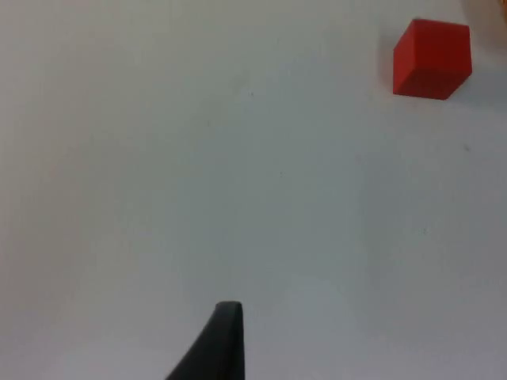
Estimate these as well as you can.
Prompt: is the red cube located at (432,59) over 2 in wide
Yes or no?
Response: yes

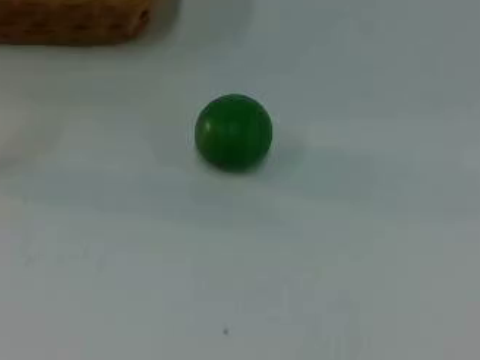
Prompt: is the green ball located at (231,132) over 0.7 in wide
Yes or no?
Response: yes

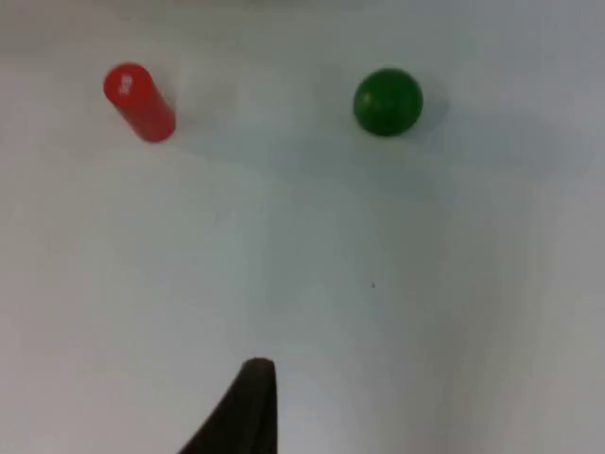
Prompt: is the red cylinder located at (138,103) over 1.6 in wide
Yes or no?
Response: no

